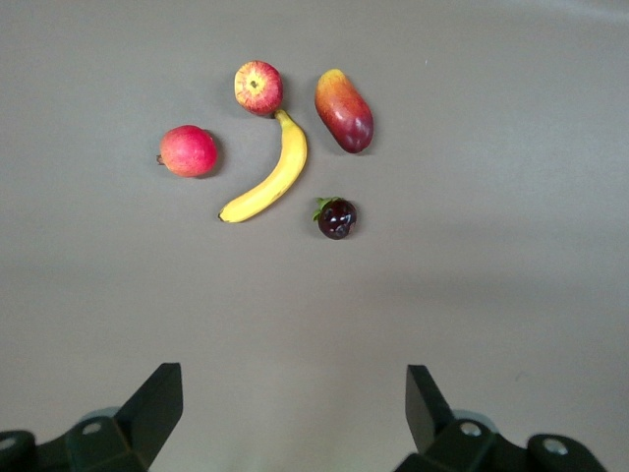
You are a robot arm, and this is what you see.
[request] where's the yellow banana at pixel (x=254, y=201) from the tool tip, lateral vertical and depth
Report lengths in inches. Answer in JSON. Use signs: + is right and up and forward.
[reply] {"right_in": -3.4, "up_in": 3.3, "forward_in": 16.4}
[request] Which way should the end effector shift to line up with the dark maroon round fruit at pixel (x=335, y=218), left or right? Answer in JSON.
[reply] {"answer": "right"}
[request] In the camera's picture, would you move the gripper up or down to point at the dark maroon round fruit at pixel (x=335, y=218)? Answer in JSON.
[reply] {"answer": "up"}
